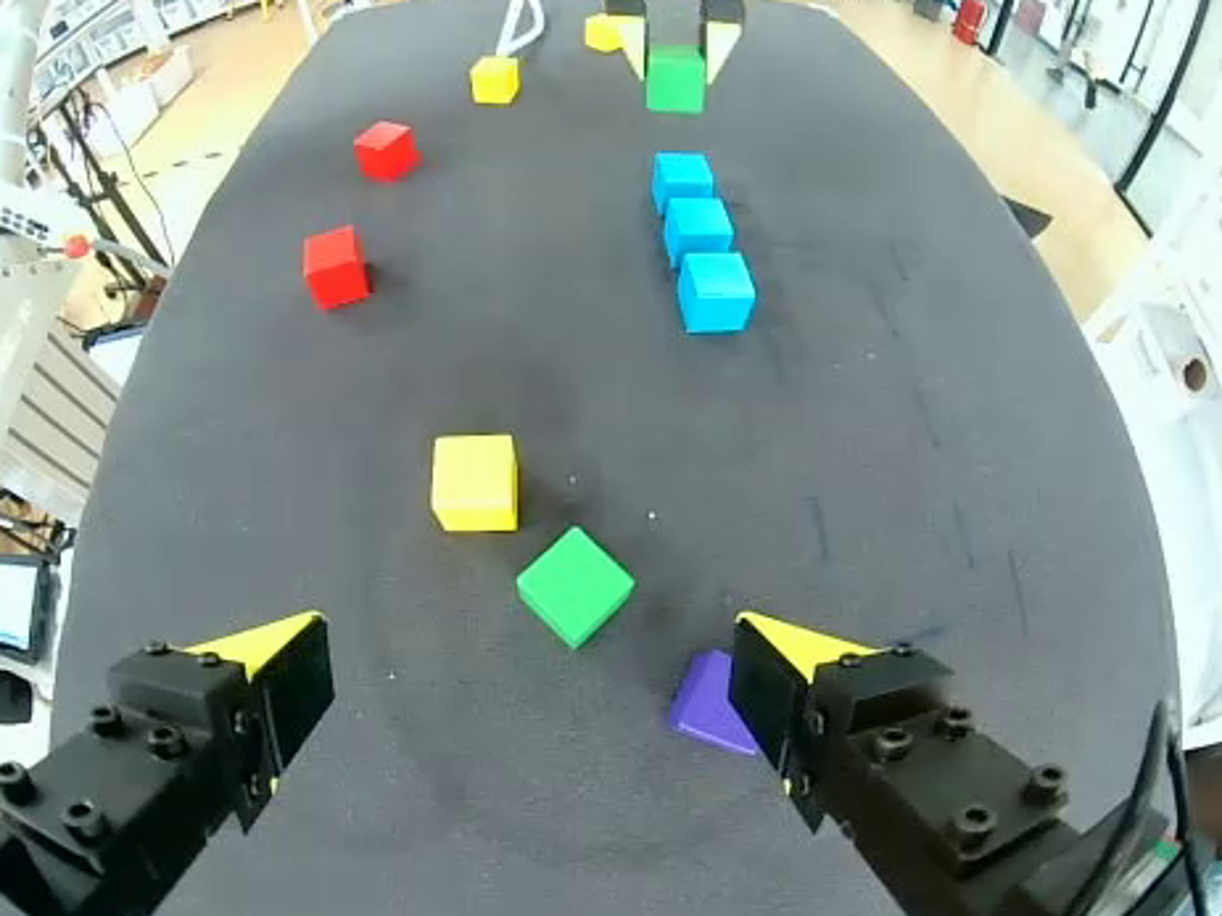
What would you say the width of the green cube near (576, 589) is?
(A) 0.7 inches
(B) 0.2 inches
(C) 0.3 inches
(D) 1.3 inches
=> (D)
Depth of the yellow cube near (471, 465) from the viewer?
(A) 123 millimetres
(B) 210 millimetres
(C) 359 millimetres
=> (B)
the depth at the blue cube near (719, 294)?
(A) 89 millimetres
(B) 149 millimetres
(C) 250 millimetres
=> (C)
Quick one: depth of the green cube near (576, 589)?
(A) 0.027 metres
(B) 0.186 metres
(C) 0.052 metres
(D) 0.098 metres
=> (B)
